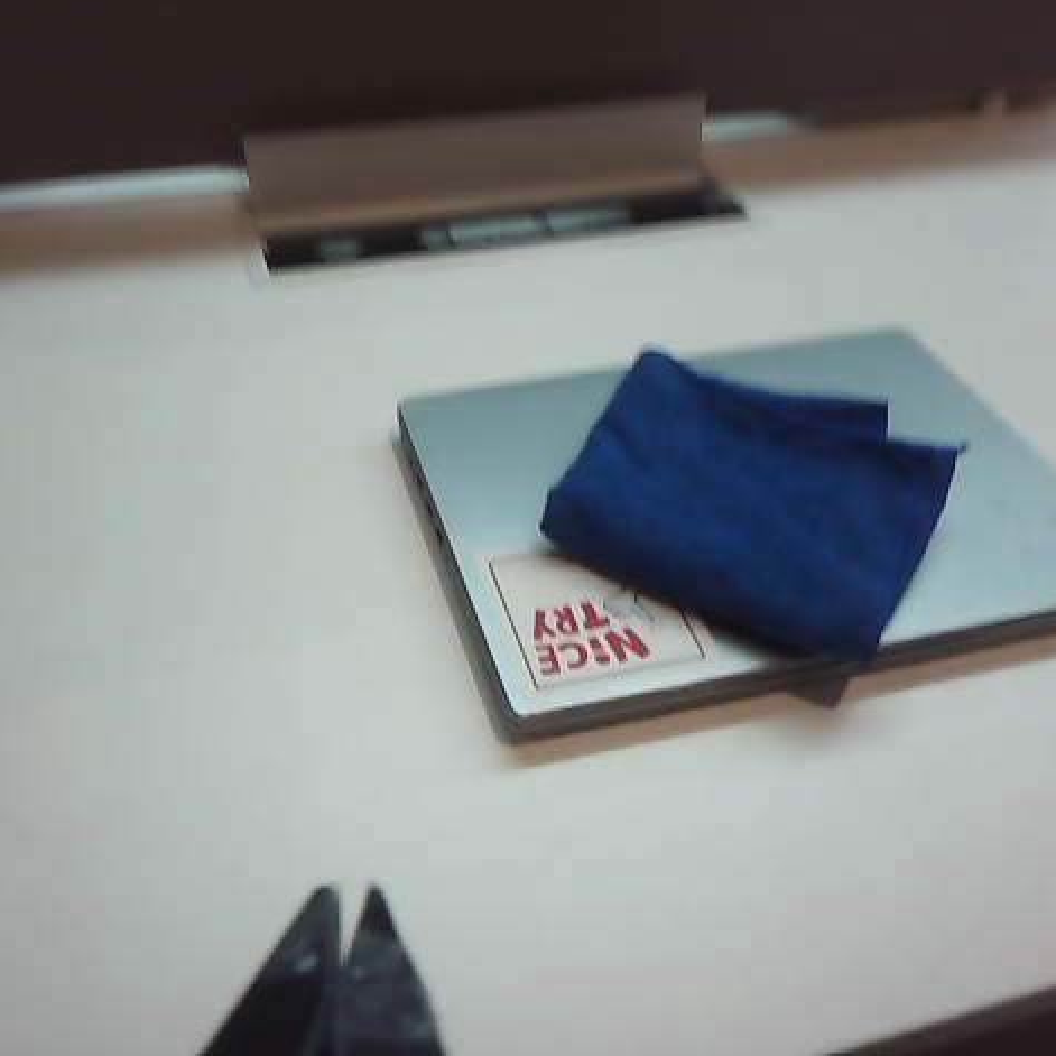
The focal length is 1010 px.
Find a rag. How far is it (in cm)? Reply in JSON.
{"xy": [747, 501], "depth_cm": 48.7}
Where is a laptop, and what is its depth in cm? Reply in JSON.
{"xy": [1034, 505], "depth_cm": 51.2}
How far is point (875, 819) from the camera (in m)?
0.402
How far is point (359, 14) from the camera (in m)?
0.720
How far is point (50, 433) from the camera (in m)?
0.576
